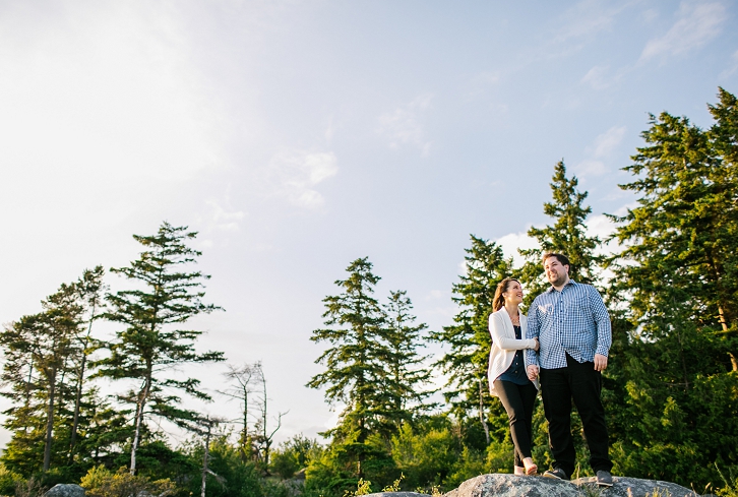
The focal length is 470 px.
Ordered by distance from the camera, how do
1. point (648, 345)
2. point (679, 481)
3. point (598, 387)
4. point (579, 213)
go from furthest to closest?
point (579, 213)
point (648, 345)
point (679, 481)
point (598, 387)

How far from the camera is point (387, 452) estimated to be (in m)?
22.2

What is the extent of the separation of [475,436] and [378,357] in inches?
324

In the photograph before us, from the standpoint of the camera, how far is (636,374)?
11924 mm

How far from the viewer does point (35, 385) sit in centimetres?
2410

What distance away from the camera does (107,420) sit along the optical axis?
21227 millimetres

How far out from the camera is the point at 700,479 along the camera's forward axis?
10.1 metres

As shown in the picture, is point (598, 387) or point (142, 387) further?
point (142, 387)

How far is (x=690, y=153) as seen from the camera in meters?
17.0

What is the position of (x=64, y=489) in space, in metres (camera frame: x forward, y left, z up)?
(17.24, 11.14, -8.81)

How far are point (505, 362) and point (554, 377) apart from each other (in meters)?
0.47

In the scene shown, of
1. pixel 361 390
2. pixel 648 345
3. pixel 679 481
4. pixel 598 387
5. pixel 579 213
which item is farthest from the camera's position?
pixel 361 390

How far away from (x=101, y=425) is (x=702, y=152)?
2677 centimetres

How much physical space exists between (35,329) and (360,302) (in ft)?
57.6

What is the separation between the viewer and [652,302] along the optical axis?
14.2 metres

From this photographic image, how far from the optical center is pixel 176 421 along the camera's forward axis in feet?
70.5

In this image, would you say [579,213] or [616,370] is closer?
[616,370]

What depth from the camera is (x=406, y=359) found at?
27438mm

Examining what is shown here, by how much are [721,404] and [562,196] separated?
336 inches

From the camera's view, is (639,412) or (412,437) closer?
(639,412)

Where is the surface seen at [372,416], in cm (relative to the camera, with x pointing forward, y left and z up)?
(2118, -15, -747)

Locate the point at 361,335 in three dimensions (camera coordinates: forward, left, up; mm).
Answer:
(22583, 368, -4162)

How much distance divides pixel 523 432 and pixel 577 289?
1.50m
